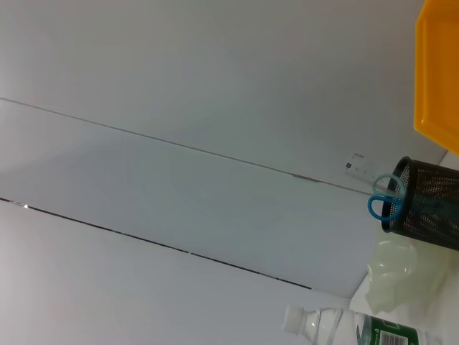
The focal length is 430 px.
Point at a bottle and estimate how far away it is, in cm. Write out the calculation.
Pixel: (344, 330)
Endpoints: (283, 324), (419, 330)
Apparent size = √((419 - 283)² + (330 - 324)²) = 136 px
Actual size ≈ 15.5 cm
Distance from the camera = focal length × actual size / apparent size = 430 × 15.5 / 136 = 49.0 cm
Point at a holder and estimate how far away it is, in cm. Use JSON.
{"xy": [423, 204], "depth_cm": 42.2}
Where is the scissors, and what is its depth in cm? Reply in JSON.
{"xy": [384, 201], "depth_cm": 48.7}
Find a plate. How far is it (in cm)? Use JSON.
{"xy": [391, 269], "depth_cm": 66.8}
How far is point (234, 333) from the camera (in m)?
0.994
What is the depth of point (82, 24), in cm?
66.1
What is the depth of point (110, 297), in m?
1.024
